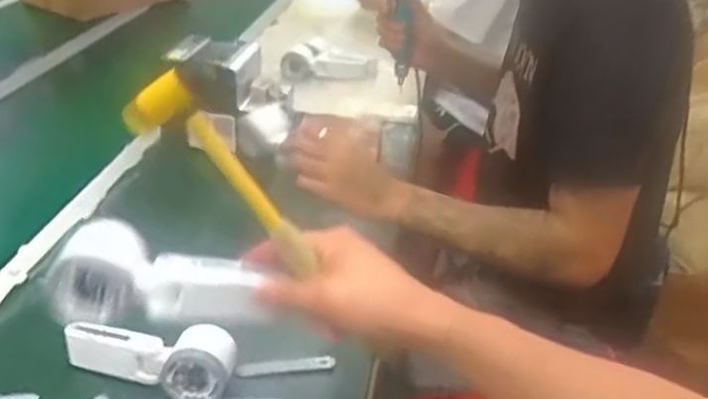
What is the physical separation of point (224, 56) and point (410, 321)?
2.233 feet

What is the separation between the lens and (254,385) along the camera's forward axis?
0.642m

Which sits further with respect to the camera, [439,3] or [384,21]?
[439,3]

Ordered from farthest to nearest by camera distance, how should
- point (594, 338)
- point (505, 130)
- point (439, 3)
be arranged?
point (439, 3)
point (594, 338)
point (505, 130)

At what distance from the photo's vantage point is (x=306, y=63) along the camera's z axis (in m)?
1.309

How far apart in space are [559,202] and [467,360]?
349 millimetres

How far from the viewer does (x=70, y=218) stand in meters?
0.817

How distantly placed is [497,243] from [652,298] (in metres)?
0.306

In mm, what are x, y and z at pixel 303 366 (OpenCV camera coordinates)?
(-50, 167, 652)

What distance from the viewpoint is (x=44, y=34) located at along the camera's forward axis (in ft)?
6.154

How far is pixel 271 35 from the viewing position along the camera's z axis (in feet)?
5.694

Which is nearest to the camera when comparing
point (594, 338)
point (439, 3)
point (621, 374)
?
point (621, 374)

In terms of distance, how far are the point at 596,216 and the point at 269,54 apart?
1197 mm

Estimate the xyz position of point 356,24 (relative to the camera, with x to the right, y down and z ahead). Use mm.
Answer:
(9, -517, 1910)

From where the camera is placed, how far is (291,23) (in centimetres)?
172.6

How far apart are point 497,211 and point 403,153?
1.276 ft

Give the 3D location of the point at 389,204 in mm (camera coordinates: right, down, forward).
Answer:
(44, 7, 801)

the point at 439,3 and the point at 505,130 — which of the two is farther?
the point at 439,3

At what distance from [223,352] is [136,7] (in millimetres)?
1573

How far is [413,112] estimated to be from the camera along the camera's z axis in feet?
4.063

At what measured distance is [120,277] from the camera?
450 millimetres

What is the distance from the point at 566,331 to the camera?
3.191 feet

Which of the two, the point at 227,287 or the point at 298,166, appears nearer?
the point at 227,287
